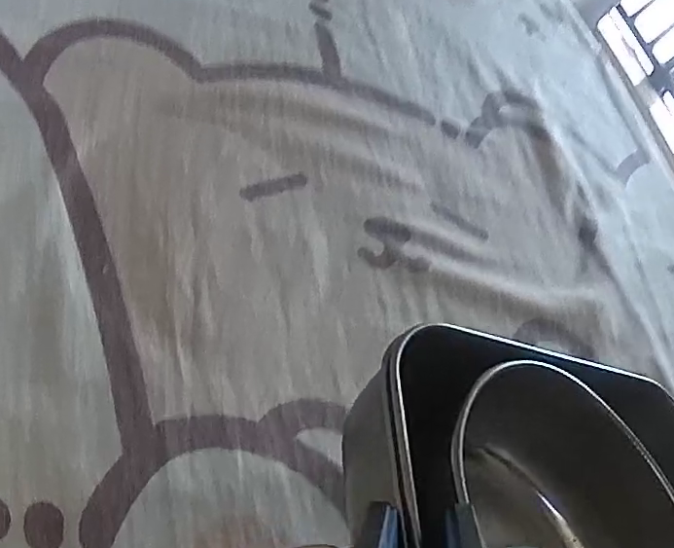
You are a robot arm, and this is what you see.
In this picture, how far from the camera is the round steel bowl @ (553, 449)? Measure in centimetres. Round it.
That's 21 cm.
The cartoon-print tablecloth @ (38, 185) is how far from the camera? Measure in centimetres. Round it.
That's 25 cm.
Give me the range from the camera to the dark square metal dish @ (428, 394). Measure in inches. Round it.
8 in.
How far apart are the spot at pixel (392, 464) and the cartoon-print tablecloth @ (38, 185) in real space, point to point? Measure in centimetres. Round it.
About 17 cm apart.
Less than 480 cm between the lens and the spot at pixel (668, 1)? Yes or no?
Yes
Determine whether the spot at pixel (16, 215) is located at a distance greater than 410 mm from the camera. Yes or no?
No
